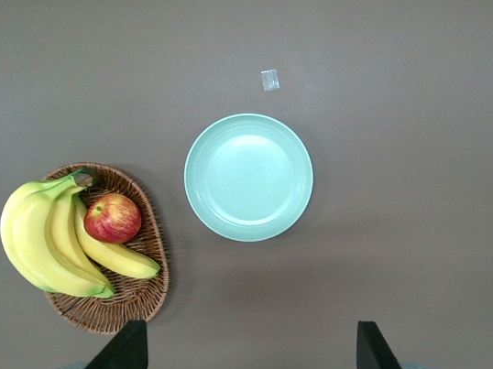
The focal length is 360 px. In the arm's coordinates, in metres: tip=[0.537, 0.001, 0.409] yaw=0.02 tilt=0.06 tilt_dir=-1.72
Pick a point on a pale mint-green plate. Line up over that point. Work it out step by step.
Pale mint-green plate: pixel (249, 176)
Spot straight below the gripper: (272, 194)
Offset right in the image ≈ -0.035 m
Offset up in the image ≈ 0.031 m
Image right, in the arm's axes = (cos(yaw), sin(yaw)) = (cos(0.02), sin(0.02)) = (1.000, 0.020)
Image up, in the arm's axes = (-sin(yaw), cos(yaw)) = (-0.020, 1.000)
Move = offset right * image right + offset up * image up = -0.035 * (1.000, 0.020) + 0.031 * (-0.020, 1.000) = (-0.036, 0.030) m
Target = tip + move = (0.537, 0.001) + (-0.036, 0.030) = (0.501, 0.031) m
Length of the move = sqrt((-0.036)^2 + 0.030^2) = 0.047 m
Lined up before moving (within 0.02 m)? 0.047 >= 0.02, so no
